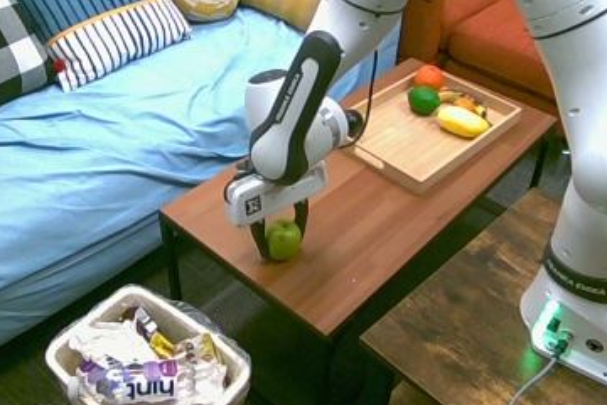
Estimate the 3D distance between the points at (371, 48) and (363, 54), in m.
0.016
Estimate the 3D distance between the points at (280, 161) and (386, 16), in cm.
25.8
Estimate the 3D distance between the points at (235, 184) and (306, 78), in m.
0.283
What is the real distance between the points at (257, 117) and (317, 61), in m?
0.209
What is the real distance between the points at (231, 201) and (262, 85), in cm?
21.0
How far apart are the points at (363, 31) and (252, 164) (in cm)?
35.0
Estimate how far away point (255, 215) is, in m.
1.159
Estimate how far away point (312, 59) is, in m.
0.918
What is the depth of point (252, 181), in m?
1.144
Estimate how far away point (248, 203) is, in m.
1.145
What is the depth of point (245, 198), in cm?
113.3
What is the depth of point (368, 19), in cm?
89.6
